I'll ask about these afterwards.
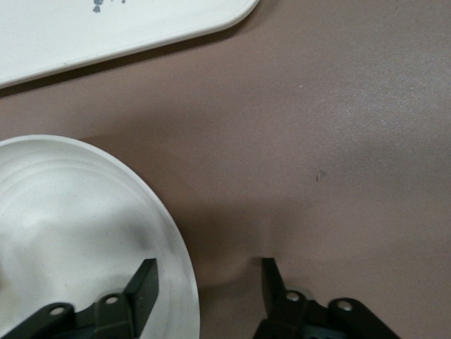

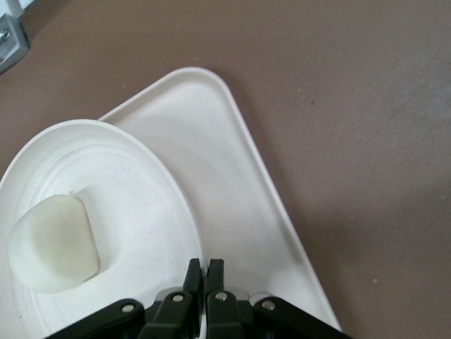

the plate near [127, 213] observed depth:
20.4cm
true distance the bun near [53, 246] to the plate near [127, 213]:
5.0cm
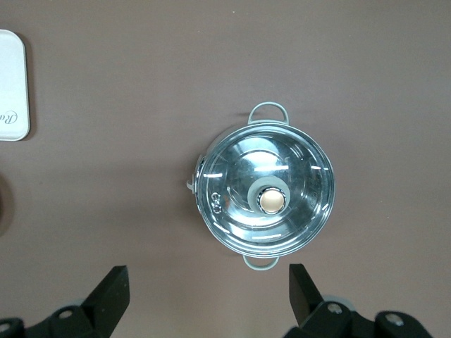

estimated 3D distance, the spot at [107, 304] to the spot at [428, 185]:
69.9cm
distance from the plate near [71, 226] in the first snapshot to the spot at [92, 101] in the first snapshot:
8.1cm
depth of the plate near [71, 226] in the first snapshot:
17.2cm
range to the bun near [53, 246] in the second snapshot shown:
18.5cm
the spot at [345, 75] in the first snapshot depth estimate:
14.8cm
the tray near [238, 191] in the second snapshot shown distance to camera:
18.7cm
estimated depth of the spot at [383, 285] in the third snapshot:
63.6cm
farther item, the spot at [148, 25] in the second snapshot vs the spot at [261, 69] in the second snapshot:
the spot at [148, 25] in the second snapshot
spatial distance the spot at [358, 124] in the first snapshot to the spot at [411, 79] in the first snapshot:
3.5cm
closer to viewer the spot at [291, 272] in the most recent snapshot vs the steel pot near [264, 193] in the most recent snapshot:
the spot at [291, 272] in the most recent snapshot
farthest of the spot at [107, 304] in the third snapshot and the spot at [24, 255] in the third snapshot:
the spot at [24, 255] in the third snapshot
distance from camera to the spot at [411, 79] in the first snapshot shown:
14.2cm
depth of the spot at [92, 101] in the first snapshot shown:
17.6cm
